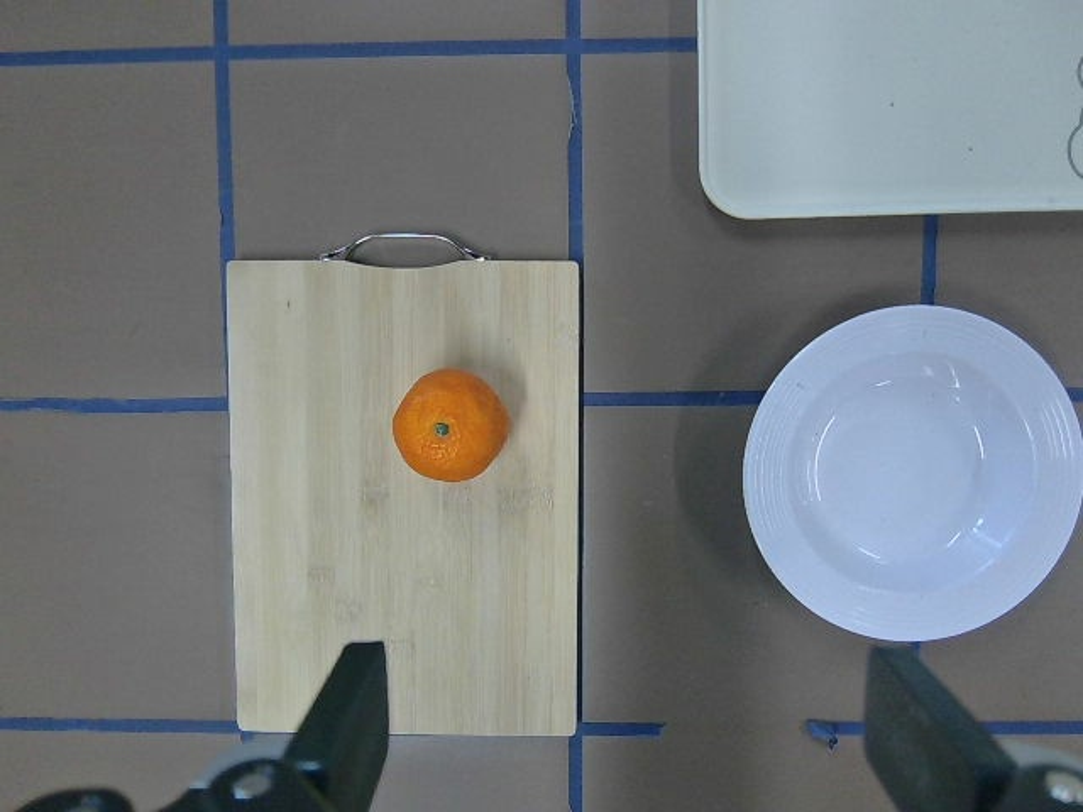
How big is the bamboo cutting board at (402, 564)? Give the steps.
True span ≈ 32.7 cm
Edges: (402, 269), (402, 731)
Span in the image = 731 - 269 = 462 px
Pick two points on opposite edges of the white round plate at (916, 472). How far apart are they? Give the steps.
True span ≈ 22.3 cm
Edges: (912, 307), (912, 640)
Span in the image = 640 - 307 = 333 px
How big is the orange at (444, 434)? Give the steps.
True span ≈ 7.1 cm
Edges: (419, 473), (481, 380)
Span in the image = sqrt((481 - 419)^2 + (473 - 380)^2) = 112 px
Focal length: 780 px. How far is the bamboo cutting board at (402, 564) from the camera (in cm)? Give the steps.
Depth = focal length * true span / span in the image = 780 * 32.7 / 462 = 55.2 cm
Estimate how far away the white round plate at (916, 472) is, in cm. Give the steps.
Depth = focal length * true span / span in the image = 780 * 22.3 / 333 = 52.2 cm
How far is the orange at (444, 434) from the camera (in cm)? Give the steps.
Depth = focal length * true span / span in the image = 780 * 7.1 / 112 = 49.4 cm
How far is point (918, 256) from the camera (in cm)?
53.7
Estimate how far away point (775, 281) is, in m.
0.54
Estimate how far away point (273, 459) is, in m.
0.55
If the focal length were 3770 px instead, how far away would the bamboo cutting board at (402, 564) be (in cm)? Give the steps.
Depth = focal length * true span / span in the image = 3770 * 32.7 / 462 = 266.8 cm
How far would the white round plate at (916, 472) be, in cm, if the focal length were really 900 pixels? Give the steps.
Depth = focal length * true span / span in the image = 900 * 22.3 / 333 = 60.3 cm
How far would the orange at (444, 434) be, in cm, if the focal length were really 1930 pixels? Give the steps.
Depth = focal length * true span / span in the image = 1930 * 7.1 / 112 = 122.3 cm
